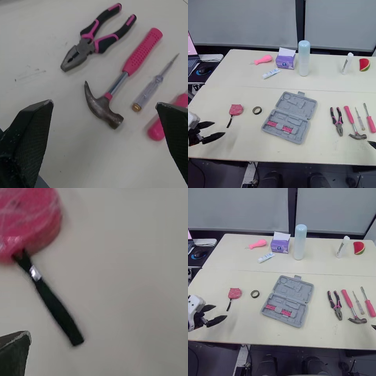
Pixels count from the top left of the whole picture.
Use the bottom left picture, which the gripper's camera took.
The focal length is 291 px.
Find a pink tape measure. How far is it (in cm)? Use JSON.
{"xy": [5, 213], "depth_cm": 17.5}
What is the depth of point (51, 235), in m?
0.184
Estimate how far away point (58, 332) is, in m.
0.169
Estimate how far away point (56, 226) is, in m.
0.183
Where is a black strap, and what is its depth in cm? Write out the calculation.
Position in the image: (50, 301)
Edges: (18, 252), (80, 343)
Size in pixels = sqrt((80 - 18)^2 + (343 - 252)^2) = 110 px
Actual size ≈ 6.7 cm
Distance = focal length * actual size / size in pixels = 291 * 6.7 / 110 = 17.7 cm
